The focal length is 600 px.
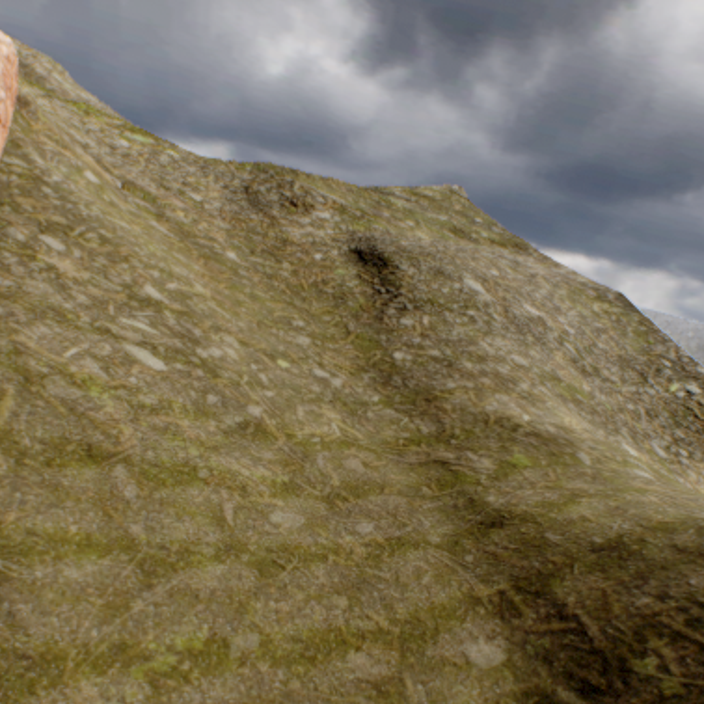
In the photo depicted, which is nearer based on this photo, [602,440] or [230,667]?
[230,667]

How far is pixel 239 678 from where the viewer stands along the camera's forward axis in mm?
12575

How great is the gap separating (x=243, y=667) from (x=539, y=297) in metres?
36.9

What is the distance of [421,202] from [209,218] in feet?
115

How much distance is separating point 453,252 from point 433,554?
29864mm

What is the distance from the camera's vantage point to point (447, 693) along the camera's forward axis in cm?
1322

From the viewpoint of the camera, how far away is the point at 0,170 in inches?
1055

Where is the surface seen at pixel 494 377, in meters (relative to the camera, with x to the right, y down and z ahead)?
(7.25, 1.42, 30.32)

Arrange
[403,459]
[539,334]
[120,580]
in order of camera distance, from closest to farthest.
1. [120,580]
2. [403,459]
3. [539,334]

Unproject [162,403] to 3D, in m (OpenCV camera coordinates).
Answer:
(-6.35, 1.82, 20.10)

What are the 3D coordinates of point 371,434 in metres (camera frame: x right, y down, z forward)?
(0.83, 3.52, 24.42)

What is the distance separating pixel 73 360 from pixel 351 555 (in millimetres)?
10855

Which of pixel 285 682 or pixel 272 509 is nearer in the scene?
pixel 285 682

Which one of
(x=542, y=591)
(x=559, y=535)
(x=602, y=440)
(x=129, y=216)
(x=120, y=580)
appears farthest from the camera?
(x=129, y=216)

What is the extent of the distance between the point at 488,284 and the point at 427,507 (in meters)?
23.6

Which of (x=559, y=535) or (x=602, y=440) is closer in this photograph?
(x=559, y=535)

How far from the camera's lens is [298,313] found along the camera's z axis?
32.7m

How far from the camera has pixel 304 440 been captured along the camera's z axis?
22254 millimetres

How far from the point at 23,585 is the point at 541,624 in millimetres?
12702

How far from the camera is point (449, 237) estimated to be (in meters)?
58.0

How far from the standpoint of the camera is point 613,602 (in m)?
14.9

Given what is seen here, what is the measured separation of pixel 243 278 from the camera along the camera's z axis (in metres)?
33.9

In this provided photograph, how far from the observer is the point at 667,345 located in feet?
152
